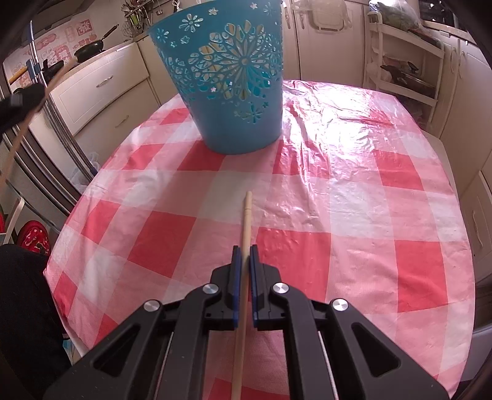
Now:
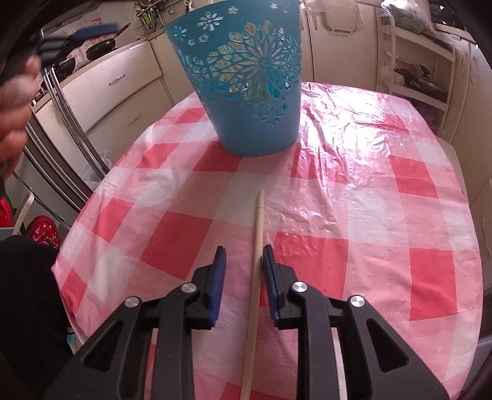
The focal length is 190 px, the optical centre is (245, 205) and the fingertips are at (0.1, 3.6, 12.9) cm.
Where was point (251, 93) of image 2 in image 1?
[232, 92]
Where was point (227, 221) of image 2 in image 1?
[210, 219]
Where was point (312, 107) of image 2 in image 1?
[295, 104]
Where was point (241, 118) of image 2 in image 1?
[222, 117]
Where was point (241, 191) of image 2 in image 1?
[224, 189]
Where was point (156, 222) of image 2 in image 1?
[142, 222]
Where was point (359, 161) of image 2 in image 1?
[342, 155]
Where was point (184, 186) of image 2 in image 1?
[168, 186]
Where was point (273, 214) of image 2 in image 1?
[255, 210]
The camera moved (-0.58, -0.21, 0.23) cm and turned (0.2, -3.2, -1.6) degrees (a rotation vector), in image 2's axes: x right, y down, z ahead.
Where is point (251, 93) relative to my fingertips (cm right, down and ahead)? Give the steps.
In image 1: (232, 92)
Lens distortion: too large to triangulate
Depth ≈ 13.7 cm
Right of the camera ≈ 0.5 cm
Down from the camera ≈ -9.3 cm
Offset = (right, down, depth) − fingertips = (0.5, -9.3, 13.7) − (0.1, 3.6, 12.9) = (0.4, -12.9, 0.8) cm
Between the fingers? no
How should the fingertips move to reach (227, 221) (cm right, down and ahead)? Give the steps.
In image 1: (210, 219)
Lens distortion: small
Corrected for the turn = (210, 219) rotated by (-0.2, 3.2, 1.6) degrees = (220, 219)
Disparity in x = 220 − 227 = -7 px, too small to triangulate
Depth ≈ 15.5 cm
Right of the camera = (x − centre x) × depth / focal length = (227 − 245) × 15.5 / 190 = -1.5 cm
Down from the camera = (y − centre y) × depth / focal length = (221 − 205) × 15.5 / 190 = 1.3 cm
Offset = (right, down, depth) − fingertips = (-1.5, 1.3, 15.5) − (0.1, 3.6, 12.9) = (-1.6, -2.3, 2.6) cm
Between the fingers? no
